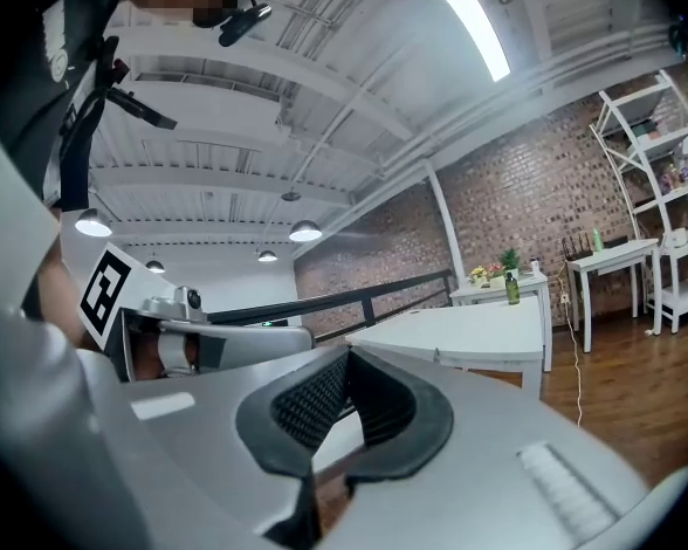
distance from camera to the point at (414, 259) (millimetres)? 2622 millimetres.
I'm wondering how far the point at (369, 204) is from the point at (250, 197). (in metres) 2.325 metres.
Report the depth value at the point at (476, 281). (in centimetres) 144.2 centimetres.
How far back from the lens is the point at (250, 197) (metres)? 3.054 metres.
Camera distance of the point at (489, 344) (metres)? 0.386 metres.
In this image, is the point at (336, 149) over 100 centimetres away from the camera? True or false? True.
